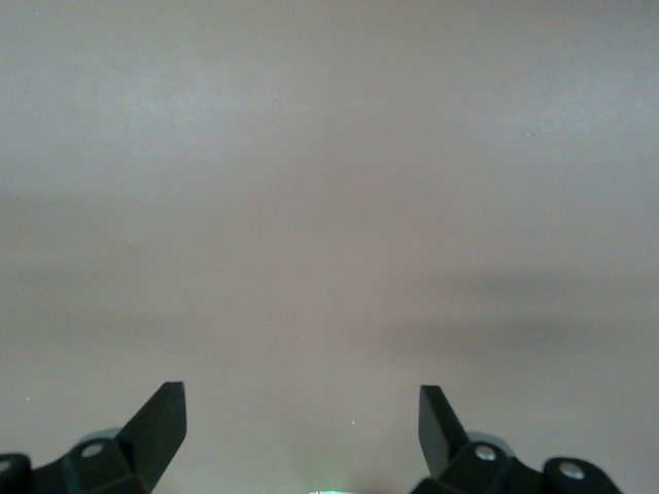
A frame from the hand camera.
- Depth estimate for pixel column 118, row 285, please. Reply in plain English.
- I'd estimate 0.571 m.
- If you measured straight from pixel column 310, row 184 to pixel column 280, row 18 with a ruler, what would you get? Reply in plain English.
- roughly 0.214 m
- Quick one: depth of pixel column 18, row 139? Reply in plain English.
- Looks like 0.541 m.
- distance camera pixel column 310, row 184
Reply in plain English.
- Looks like 0.539 m.
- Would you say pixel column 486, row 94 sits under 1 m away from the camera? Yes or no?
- yes
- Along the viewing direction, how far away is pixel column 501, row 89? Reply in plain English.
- About 0.510 m from the camera.
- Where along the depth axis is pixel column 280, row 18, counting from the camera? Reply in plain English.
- It's roughly 0.504 m from the lens.
